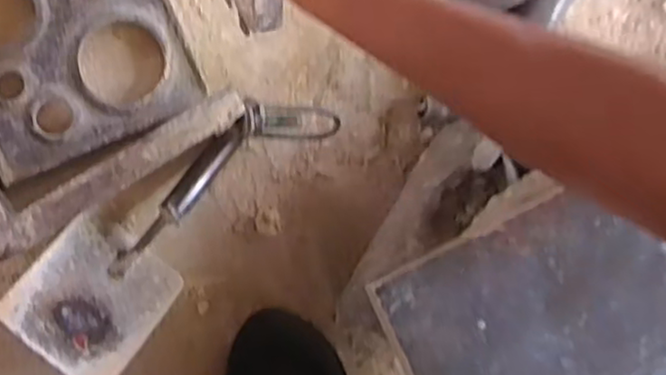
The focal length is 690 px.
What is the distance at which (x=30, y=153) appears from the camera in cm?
54.9

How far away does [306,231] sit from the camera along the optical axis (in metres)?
0.654

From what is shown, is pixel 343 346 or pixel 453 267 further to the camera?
pixel 343 346

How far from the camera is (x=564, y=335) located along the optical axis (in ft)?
1.768

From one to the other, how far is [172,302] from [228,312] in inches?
2.10

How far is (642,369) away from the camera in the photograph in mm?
558

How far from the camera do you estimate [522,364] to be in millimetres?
529

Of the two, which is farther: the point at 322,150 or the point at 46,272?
the point at 322,150

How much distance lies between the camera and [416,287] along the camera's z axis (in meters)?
0.503

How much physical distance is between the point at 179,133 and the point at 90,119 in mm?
111

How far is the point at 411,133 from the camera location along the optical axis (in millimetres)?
690

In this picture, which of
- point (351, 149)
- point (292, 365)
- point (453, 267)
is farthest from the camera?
point (351, 149)

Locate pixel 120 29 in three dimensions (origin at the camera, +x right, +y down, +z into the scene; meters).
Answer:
(-0.192, -0.144, 0.601)

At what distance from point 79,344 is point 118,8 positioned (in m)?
0.289

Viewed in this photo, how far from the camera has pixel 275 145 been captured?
2.123ft

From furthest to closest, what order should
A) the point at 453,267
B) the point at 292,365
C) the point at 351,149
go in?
the point at 351,149 → the point at 292,365 → the point at 453,267

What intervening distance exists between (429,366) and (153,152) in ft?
0.797

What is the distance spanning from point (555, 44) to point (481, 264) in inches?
7.88

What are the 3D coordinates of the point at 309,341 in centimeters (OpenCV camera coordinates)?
(-2.5, 13.3, 62.4)

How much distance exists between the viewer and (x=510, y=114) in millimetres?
388

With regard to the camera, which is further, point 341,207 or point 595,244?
point 341,207

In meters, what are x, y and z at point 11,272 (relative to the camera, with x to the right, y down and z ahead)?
(-0.275, 0.074, 0.559)

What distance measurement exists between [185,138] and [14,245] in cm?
14.8
